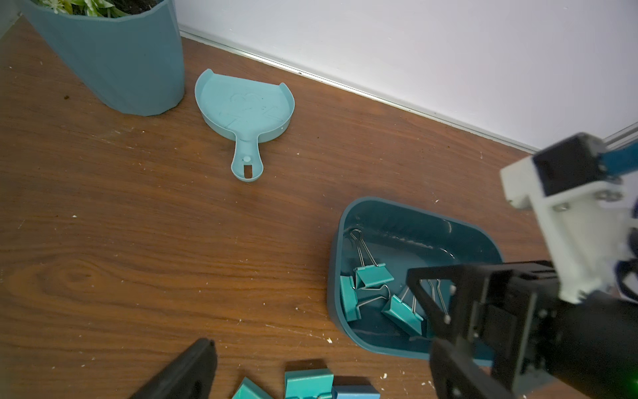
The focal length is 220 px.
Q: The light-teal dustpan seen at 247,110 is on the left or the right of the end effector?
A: left
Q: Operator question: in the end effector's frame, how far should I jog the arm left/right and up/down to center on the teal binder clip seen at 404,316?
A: right by 11.2 cm; down by 16.0 cm
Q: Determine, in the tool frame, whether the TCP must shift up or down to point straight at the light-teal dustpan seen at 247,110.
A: up
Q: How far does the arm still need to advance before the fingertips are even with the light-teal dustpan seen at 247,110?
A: 31.5 cm
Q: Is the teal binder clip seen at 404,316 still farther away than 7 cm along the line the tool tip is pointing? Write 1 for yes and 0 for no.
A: 1
